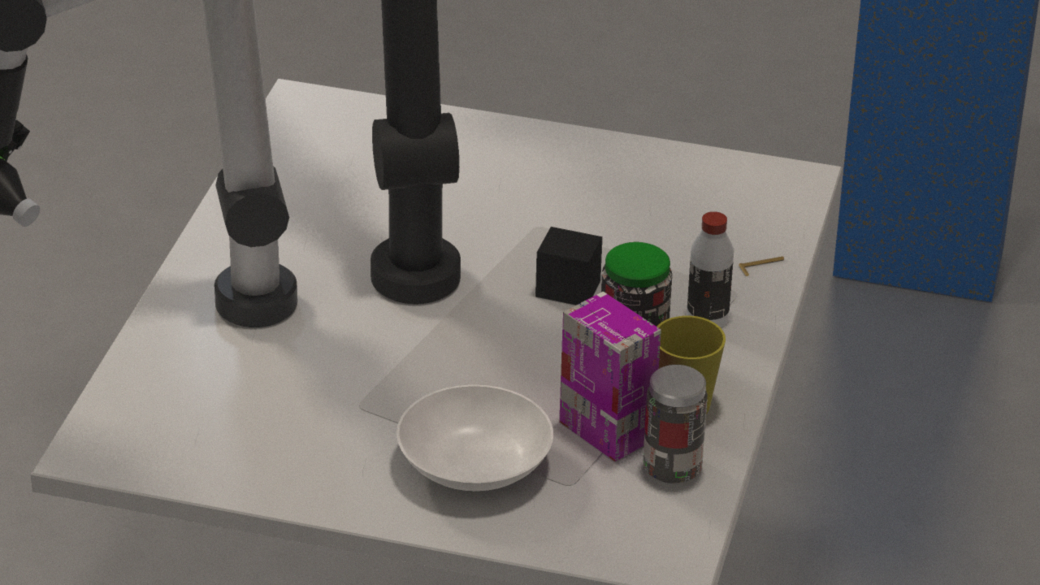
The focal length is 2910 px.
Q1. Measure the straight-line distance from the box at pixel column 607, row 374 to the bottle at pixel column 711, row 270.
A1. 28cm

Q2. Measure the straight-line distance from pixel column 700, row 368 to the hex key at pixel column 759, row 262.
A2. 35cm

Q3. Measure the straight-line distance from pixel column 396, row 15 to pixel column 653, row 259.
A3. 41cm

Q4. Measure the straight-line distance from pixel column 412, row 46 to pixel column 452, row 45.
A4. 211cm

